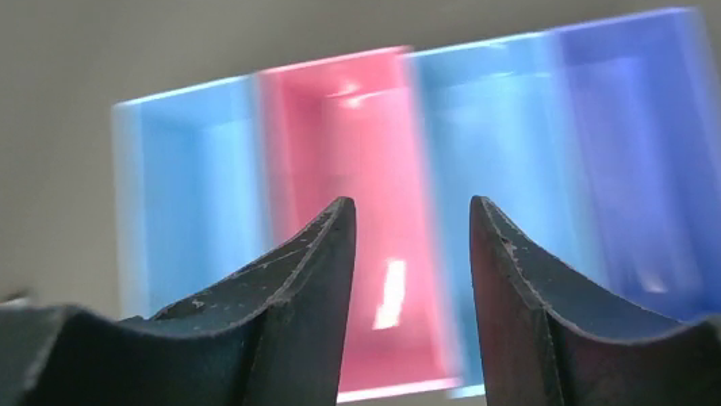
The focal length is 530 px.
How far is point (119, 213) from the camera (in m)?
0.34
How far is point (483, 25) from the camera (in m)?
0.35
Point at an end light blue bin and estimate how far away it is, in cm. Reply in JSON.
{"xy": [191, 206], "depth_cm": 32.0}
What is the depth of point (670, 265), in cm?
31.4
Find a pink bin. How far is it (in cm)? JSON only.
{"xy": [341, 138], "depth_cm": 33.9}
